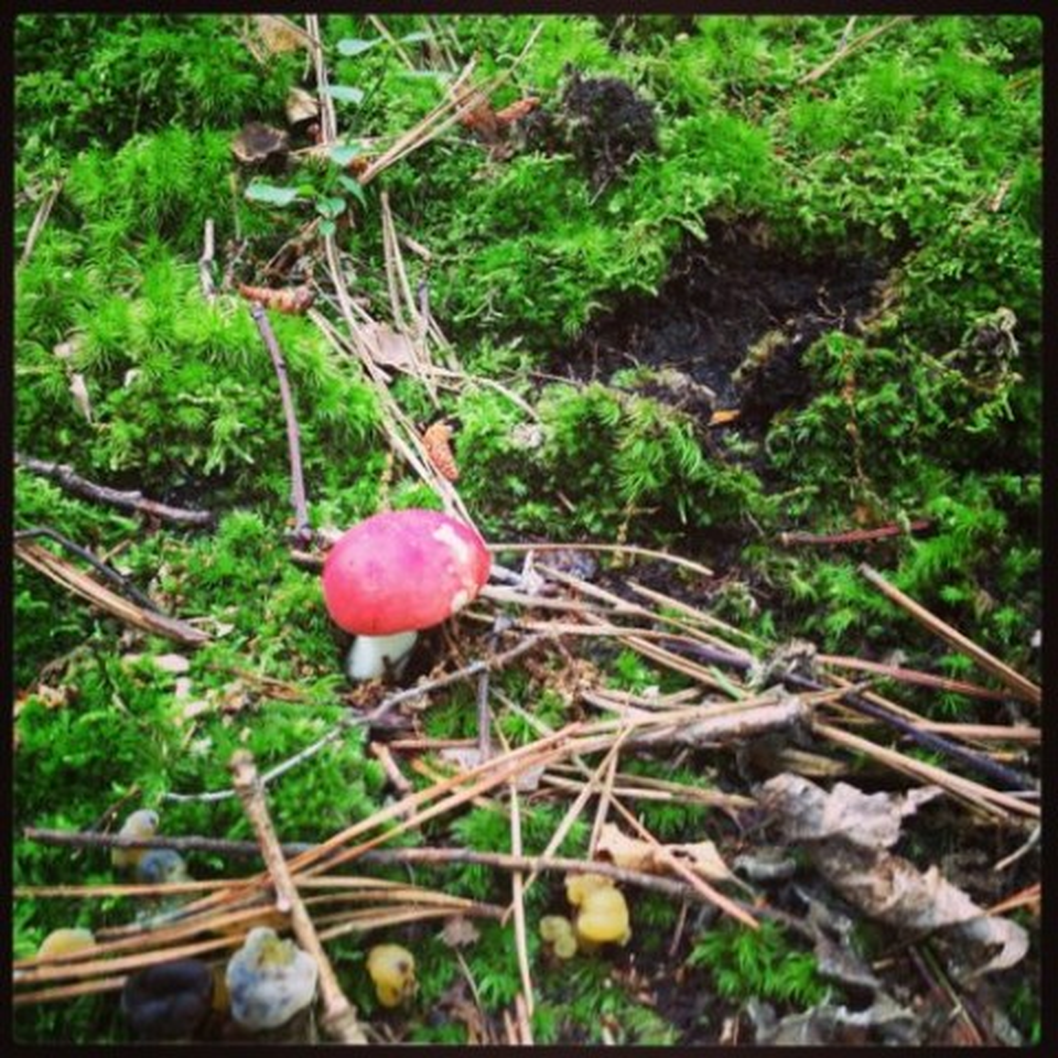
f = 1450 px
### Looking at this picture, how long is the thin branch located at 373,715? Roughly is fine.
10 centimeters

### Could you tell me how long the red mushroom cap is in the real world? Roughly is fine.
4 centimeters

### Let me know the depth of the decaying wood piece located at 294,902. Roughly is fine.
33 centimeters

